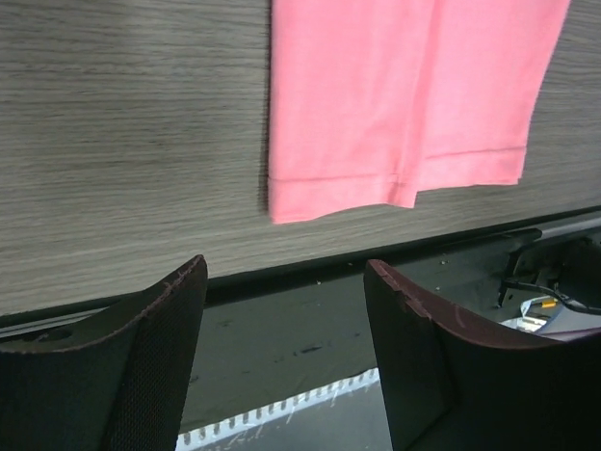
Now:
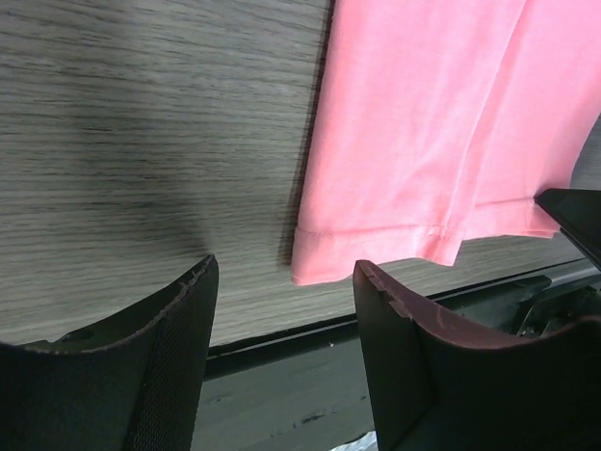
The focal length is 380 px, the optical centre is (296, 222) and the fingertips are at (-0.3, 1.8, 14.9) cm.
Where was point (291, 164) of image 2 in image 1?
[257, 127]
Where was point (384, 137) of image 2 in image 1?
[332, 101]
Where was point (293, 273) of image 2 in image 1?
[270, 213]
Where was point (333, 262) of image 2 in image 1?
[302, 204]
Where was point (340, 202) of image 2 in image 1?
[301, 156]
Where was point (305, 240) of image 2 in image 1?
[276, 187]
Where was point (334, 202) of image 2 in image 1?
[296, 156]
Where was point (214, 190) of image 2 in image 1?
[200, 150]
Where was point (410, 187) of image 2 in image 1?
[365, 142]
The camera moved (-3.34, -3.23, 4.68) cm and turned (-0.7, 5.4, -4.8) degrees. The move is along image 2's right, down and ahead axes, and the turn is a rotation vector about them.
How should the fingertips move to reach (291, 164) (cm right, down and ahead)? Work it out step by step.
In image 1: (257, 127)
Lens distortion: small
Without the rotation = (257, 127) rotated by (0.7, -5.4, 4.8) degrees = (229, 116)
Shift in x = 229 − 291 = -62 px
Pixels from centre = 229 − 296 = -67 px
Depth = (focal length × move right − pixels from centre × move ahead) / shift = (380 × (-3.34) − (-67) × 4.68) / (-62) = (-1269.2 − (-313.56)) / (-62) = -955.64 / (-62) = 15.4 cm
Right of the camera = (x − centre x) × depth / focal length = (291 − 296) × 15.4 / 380 = -0.2 cm
Down from the camera = (y − centre y) × depth / focal length = (164 − 222) × 15.4 / 380 = -2.4 cm
From the fingertips = (right, down, depth) − fingertips = (-0.2, -2.4, 15.4) − (-0.3, 1.8, 14.9) = (0.1, -4.2, 0.5) cm
Would closing now pinch that exact spot? no
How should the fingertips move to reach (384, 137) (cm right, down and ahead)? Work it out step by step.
In image 1: (332, 101)
Lens distortion: small
Without the rotation = (332, 101) rotated by (0.7, -5.4, 4.8) degrees = (306, 99)
Shift in x = 306 − 384 = -78 px
Pixels from centre = 306 − 296 = 10 px
Depth = (focal length × move right − pixels from centre × move ahead) / shift = (380 × (-3.34) − 10 × 4.68) / (-78) = (-1269.2 − 46.8) / (-78) = -1316 / (-78) = 16.9 cm
Right of the camera = (x − centre x) × depth / focal length = (384 − 296) × 16.9 / 380 = 3.9 cm
Down from the camera = (y − centre y) × depth / focal length = (137 − 222) × 16.9 / 380 = -3.8 cm
From the fingertips = (right, down, depth) − fingertips = (3.9, -3.8, 16.9) − (-0.3, 1.8, 14.9) = (4.2, -5.6, 2.0) cm
Would closing now pinch that exact spot? no
